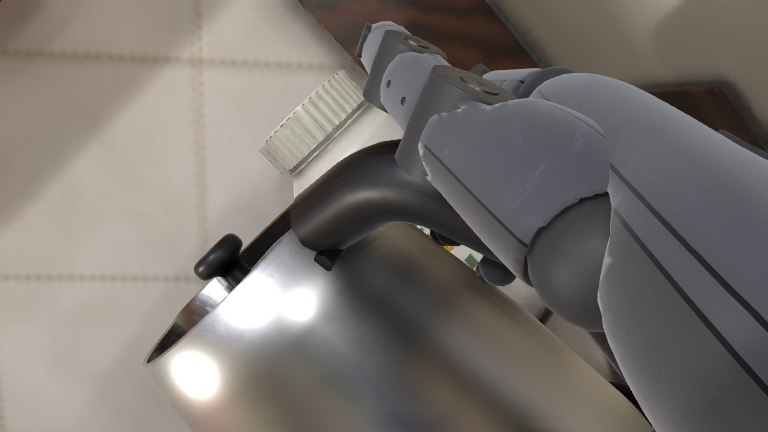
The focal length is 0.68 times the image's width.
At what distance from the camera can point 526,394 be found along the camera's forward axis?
19.1cm

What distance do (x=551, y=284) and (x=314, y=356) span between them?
0.104m

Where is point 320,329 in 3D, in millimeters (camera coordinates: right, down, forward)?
(-21, 37, 171)

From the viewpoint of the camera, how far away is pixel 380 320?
17.8 centimetres

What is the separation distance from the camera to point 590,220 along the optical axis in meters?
0.082

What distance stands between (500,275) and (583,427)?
0.223 ft

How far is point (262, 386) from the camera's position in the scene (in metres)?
0.170

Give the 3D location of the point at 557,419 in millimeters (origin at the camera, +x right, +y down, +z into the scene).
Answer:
(64, 75, 193)

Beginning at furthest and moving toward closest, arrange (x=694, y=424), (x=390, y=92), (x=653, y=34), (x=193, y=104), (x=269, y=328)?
(x=193, y=104) → (x=653, y=34) → (x=269, y=328) → (x=390, y=92) → (x=694, y=424)

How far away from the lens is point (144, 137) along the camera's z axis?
0.530 metres

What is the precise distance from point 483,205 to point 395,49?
0.060 metres

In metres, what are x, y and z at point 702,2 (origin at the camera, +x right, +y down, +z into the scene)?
(0.167, -0.112, 0.275)

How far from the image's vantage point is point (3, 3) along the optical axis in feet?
1.624

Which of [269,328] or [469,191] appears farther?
[269,328]

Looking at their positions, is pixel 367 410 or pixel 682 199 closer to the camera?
pixel 682 199

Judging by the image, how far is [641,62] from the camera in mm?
368

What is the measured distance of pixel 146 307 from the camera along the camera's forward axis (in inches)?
22.25

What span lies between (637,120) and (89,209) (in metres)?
0.567

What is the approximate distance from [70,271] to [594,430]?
53.9cm

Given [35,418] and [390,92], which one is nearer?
[390,92]

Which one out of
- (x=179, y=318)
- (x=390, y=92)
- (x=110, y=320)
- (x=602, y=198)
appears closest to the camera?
(x=602, y=198)

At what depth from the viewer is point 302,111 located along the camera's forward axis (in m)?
0.387

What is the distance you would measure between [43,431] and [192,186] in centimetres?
32.7
